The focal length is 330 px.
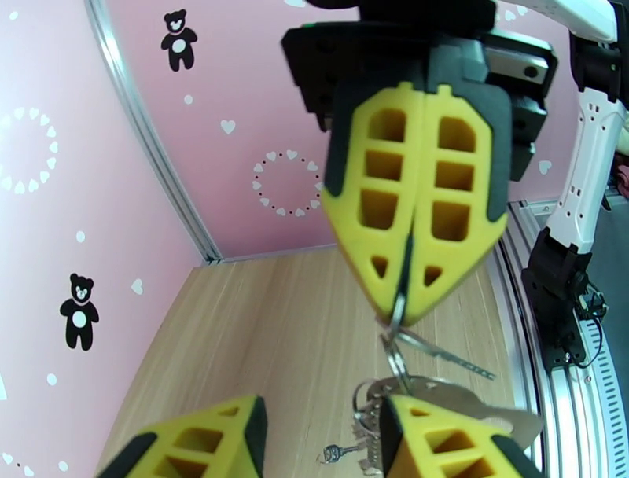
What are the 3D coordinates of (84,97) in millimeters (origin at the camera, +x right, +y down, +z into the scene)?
(-528, -332, 521)

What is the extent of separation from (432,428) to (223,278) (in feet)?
2.404

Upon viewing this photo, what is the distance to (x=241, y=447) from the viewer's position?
61 mm

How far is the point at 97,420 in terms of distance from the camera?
456mm

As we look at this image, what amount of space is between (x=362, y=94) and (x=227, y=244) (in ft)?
2.772

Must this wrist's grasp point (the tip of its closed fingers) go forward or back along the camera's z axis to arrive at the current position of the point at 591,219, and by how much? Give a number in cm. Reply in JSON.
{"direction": "forward", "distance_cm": 19.7}

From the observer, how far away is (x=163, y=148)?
72.8cm

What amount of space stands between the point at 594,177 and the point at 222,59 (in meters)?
0.675

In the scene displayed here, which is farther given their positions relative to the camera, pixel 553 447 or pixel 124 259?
pixel 124 259

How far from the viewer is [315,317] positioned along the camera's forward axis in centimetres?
57.3

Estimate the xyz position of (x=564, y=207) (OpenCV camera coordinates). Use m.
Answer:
(0.296, -0.048, 0.315)

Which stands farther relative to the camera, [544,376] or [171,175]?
[171,175]

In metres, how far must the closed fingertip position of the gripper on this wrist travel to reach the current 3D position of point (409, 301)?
0.040

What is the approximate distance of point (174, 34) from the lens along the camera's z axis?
1.773ft

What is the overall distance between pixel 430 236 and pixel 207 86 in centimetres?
69.0

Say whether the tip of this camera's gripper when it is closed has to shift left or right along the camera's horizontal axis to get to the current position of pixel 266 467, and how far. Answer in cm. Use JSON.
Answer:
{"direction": "left", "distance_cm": 7.7}

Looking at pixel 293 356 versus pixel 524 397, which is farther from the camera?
pixel 293 356

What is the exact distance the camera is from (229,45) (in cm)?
55.3

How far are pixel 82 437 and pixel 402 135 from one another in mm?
699

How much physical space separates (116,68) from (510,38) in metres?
0.828

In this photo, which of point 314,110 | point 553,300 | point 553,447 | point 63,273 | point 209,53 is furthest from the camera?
point 209,53

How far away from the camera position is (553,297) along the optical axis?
37.2 centimetres

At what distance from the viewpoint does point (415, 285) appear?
0.085 metres

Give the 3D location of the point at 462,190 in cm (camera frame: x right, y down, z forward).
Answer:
(4.1, -1.6, 8.9)

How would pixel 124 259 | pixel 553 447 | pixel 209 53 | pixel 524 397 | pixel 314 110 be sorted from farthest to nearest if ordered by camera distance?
1. pixel 124 259
2. pixel 209 53
3. pixel 524 397
4. pixel 553 447
5. pixel 314 110

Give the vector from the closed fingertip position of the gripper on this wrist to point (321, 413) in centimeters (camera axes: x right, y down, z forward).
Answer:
(-0.2, 18.6, 33.1)

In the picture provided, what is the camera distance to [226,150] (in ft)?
2.329
